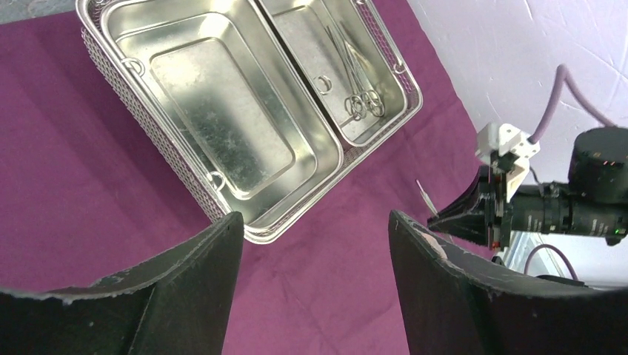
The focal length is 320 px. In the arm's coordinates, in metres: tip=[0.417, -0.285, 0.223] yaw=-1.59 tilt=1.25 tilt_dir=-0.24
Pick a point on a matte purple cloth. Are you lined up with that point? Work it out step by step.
Matte purple cloth: pixel (98, 208)
Going straight down, the gripper lands at: (202, 249)
Gap right in the image ≈ -0.092 m
Gap up in the image ≈ 0.030 m
Image right, in the arm's axes = (cos(yaw), sin(yaw)) = (cos(-1.59), sin(-1.59)) = (-0.019, -1.000)
Image up, in the arm's axes = (-sin(yaw), cos(yaw)) = (1.000, -0.019)
Move = gap right × image right + gap up × image up = -0.092 × (-0.019, -1.000) + 0.030 × (1.000, -0.019) = (0.032, 0.091) m
Target = tip + move = (0.417, -0.285) + (0.032, 0.091) = (0.449, -0.194) m
Distance to move = √(0.032² + 0.091²) = 0.096 m
Lined up (within 0.02 m)? 0.096 ≥ 0.02, so no
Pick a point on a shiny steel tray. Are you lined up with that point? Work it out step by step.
Shiny steel tray: pixel (138, 44)
Going straight down, the gripper lands at: (202, 249)
Gap right in the image ≈ -0.087 m
Gap up in the image ≈ 0.190 m
Image right, in the arm's axes = (cos(yaw), sin(yaw)) = (cos(-1.59), sin(-1.59)) = (-0.019, -1.000)
Image up, in the arm's axes = (-sin(yaw), cos(yaw)) = (1.000, -0.019)
Move = gap right × image right + gap up × image up = -0.087 × (-0.019, -1.000) + 0.190 × (1.000, -0.019) = (0.192, 0.083) m
Target = tip + move = (0.417, -0.285) + (0.192, 0.083) = (0.609, -0.202) m
Distance to move = √(0.192² + 0.083²) = 0.209 m
Lined up (within 0.02 m)? 0.209 ≥ 0.02, so no
